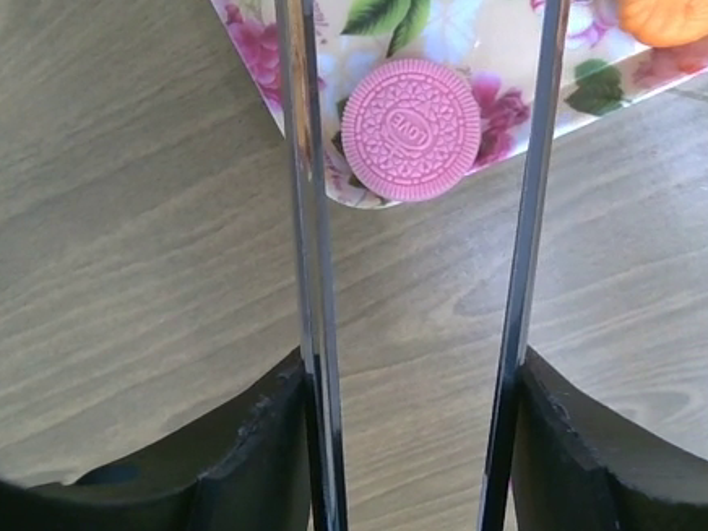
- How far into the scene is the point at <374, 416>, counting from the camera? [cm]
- 26.4 centimetres.
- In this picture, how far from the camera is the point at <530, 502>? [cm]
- 11.1 centimetres.
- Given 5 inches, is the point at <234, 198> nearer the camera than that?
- Nope.
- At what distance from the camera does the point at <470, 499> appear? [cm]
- 27.7 centimetres.
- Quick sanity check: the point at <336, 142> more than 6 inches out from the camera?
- Yep.
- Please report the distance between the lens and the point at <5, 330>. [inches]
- 10.4 inches.
